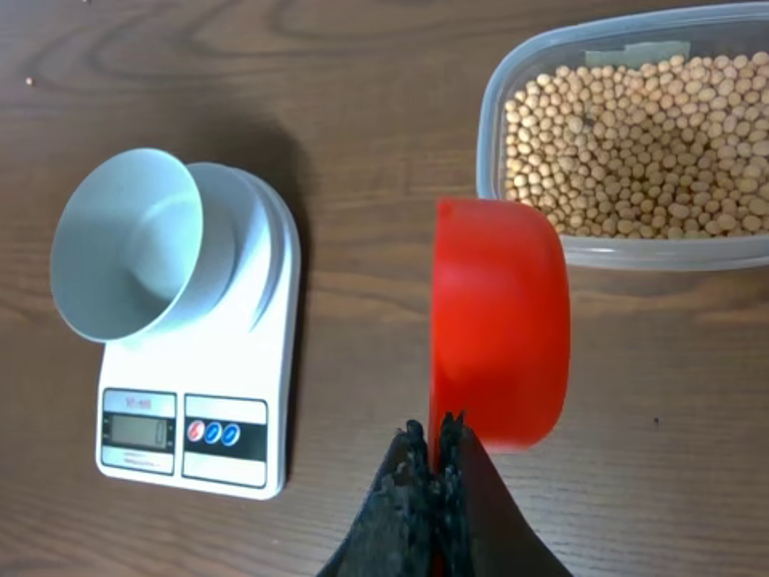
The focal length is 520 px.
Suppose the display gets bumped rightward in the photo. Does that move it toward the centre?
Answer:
Yes.
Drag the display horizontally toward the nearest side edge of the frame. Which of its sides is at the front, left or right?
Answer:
Left.
